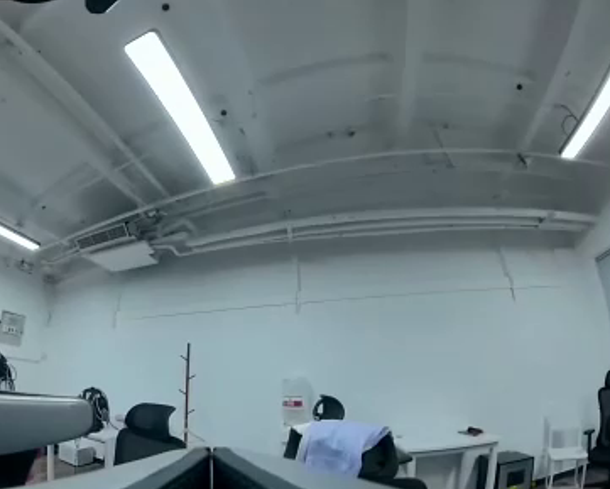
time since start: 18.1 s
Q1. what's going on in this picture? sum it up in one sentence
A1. it's a wide, tilted view of a white-walled room with long ceiling lights, an air conditioning unit up high, and some desks and office chairs along the bottom.

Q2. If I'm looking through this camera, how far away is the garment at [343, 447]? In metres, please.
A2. 0.47 m.

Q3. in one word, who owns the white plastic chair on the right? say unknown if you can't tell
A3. unknown

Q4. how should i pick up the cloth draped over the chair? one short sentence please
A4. pinch it near the top and lift it straight up so it doesn't snag on the chair.

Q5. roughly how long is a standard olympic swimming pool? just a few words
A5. about 50 meters

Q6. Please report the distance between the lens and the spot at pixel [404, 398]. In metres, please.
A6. 2.15 m.

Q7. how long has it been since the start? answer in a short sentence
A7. it's been 18.1 s since the start.

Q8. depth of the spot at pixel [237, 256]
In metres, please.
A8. 2.98 m.

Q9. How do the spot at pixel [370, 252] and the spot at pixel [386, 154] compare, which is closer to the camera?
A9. The spot at pixel [386, 154].

